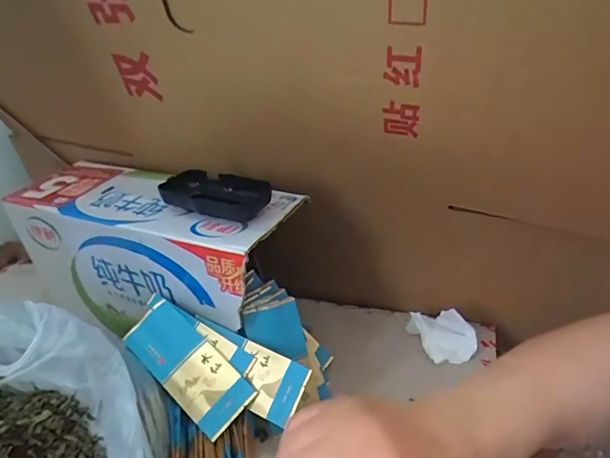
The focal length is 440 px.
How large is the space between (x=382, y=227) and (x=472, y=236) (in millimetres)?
123

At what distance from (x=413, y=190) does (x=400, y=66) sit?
0.24 metres

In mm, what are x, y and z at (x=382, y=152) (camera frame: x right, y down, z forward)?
(87, -87, 500)

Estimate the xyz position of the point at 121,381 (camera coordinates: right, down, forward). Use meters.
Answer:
(-0.143, 0.119, 0.344)

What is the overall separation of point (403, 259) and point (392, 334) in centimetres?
16.4

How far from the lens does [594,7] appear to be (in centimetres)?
17.5

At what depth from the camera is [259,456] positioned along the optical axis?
0.42m

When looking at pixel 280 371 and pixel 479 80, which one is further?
pixel 280 371

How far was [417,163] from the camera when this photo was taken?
1.657 ft

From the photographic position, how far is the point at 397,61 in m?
0.34

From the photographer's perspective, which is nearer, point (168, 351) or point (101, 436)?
point (101, 436)

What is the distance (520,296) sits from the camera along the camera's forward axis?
2.127 feet

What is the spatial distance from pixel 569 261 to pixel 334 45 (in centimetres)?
45.6

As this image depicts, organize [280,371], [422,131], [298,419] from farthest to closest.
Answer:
[422,131], [280,371], [298,419]

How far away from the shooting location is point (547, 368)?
12.00 inches

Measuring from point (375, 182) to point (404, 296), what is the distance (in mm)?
243

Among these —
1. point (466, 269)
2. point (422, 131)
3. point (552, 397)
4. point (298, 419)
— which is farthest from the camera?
point (466, 269)

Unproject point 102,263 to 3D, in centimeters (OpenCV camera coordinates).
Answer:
(-22.3, 3.8, 48.7)

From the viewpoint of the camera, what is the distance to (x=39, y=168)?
638 mm

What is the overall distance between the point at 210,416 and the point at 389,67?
331 millimetres

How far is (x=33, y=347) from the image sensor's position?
1.093 ft

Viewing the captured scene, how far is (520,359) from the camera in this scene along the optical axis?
31.2cm

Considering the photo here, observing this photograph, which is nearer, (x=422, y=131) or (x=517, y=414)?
(x=517, y=414)
